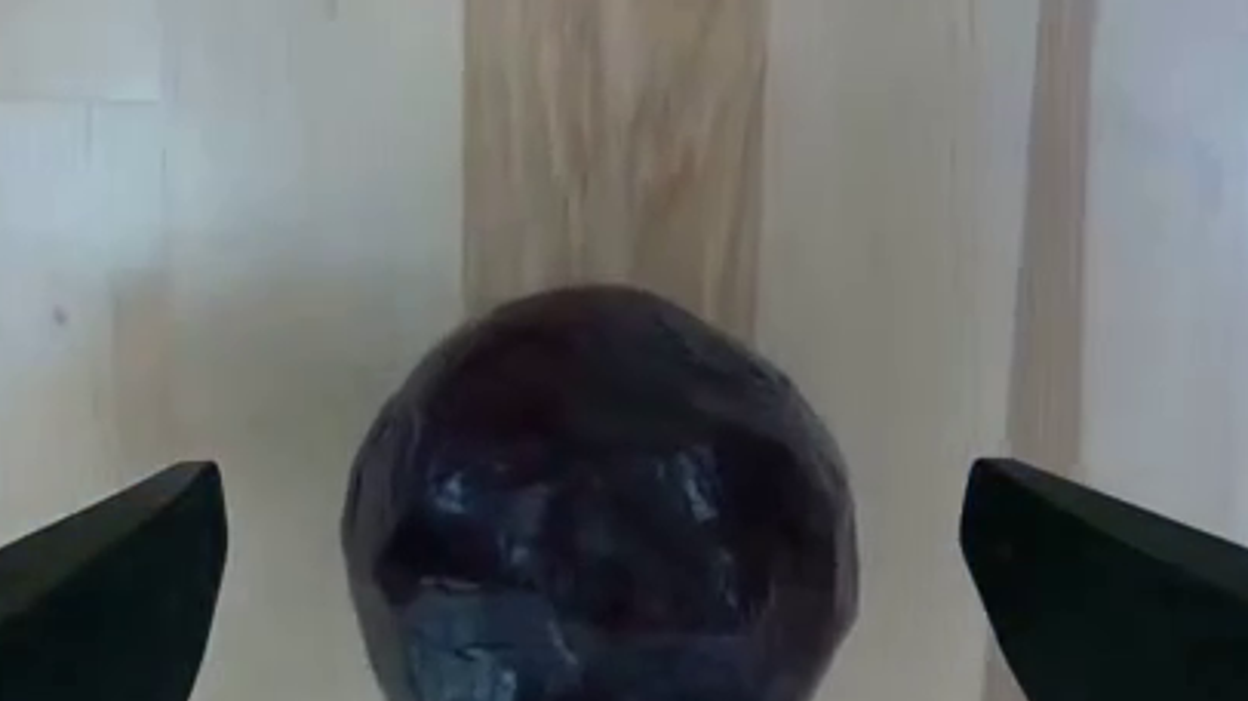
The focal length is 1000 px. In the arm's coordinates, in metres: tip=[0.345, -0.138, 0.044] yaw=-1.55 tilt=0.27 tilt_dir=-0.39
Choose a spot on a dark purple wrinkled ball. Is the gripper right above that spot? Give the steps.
Dark purple wrinkled ball: at (600, 530)
Where the gripper would land: (597, 513)
Error right in the image ≈ -0.001 m
Error up in the image ≈ 0.000 m
Image right, in the arm's axes = (cos(yaw), sin(yaw)) = (cos(-1.55), sin(-1.55)) = (0.021, -1.000)
Image up, in the arm's axes = (-sin(yaw), cos(yaw)) = (1.000, 0.021)
Move = error right × image right + error up × image up = -0.001 × (0.021, -1.000) + 0.000 × (1.000, 0.021) = (0.000, 0.001) m
Goal = tip + move = (0.345, -0.138) + (0.000, 0.001) = (0.345, -0.137) m
Distance to move = √(0.000² + 0.001²) = 0.001 m
Lined up (within 0.02 m)? 0.001 < 0.02, so yes
